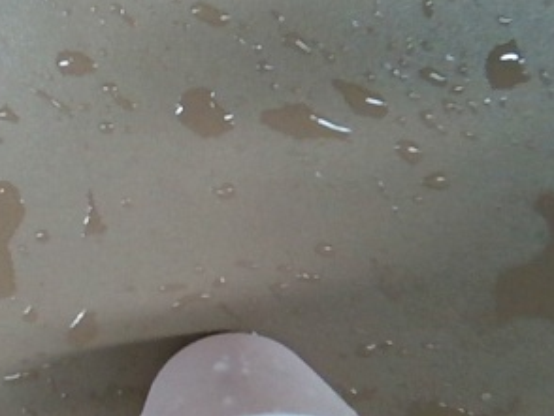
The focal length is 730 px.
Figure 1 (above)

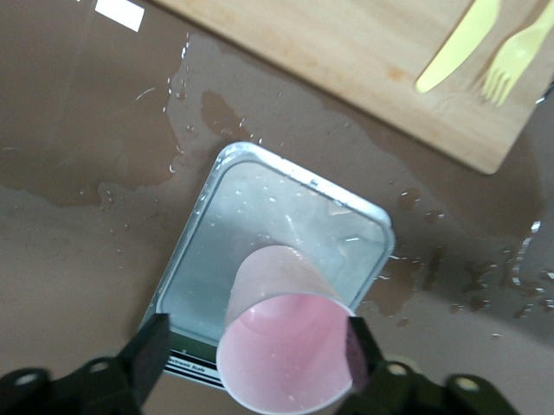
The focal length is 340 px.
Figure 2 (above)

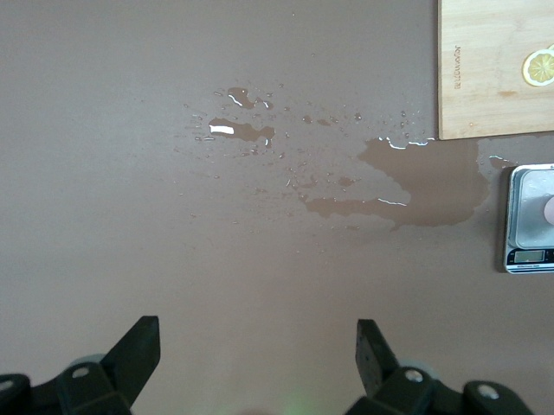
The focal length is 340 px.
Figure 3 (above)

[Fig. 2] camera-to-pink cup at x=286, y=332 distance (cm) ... 23
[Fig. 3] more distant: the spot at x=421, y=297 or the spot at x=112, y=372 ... spot at x=421, y=297
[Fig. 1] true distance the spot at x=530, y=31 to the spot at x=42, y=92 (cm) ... 14
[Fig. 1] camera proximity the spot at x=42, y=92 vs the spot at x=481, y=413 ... spot at x=42, y=92
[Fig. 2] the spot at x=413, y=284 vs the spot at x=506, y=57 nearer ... spot at x=506, y=57
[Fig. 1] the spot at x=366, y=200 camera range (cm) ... 24
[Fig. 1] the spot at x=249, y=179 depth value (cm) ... 23
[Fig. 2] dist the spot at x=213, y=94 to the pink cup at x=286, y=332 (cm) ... 18
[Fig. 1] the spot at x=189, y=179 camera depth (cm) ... 23
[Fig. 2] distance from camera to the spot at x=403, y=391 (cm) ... 10
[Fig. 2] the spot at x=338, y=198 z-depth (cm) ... 24
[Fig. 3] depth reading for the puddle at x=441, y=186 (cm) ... 62
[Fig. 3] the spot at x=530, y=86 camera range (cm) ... 57
